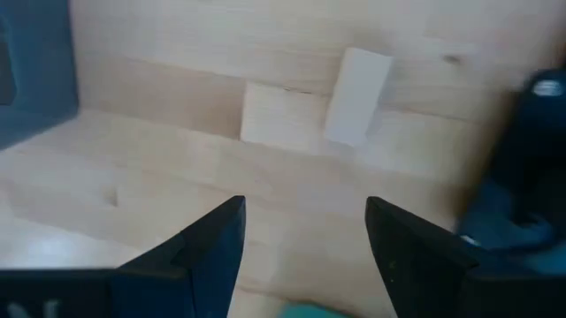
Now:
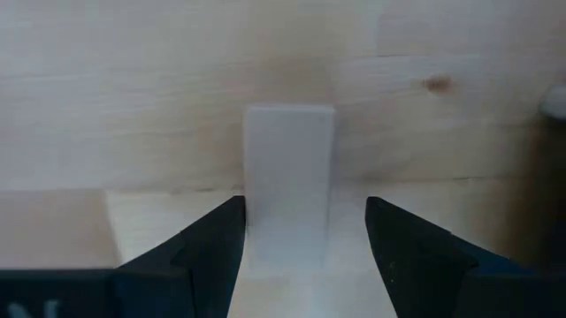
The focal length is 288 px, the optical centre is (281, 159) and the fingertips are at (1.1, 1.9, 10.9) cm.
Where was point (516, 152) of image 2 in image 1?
[490, 109]
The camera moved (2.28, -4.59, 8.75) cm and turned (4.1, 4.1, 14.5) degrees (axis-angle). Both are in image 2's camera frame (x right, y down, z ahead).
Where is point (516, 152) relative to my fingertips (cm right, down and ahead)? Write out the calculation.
In image 1: (490, 109)
Lens distortion: small
Without the rotation = (490, 109) rotated by (-4.1, -4.1, -14.5) degrees = (442, 87)
Shift in x = 442 - 516 = -74 px
Pixels from centre = 442 - 281 = 161 px
Depth = (focal length * move right - pixels from centre * move ahead) / shift = (288 * 2.28 - 161 * 8.75) / (-74) = (656.64 - 1408.75) / (-74) = -752.11 / (-74) = 10.2 cm
Right of the camera: about 8.5 cm
Down from the camera: about -0.3 cm
Offset = (right, down, depth) - fingertips = (8.5, -0.3, 10.2) - (1.1, 1.9, 10.9) = (7.4, -2.2, -0.7) cm
Would closing now pinch that exact spot? no
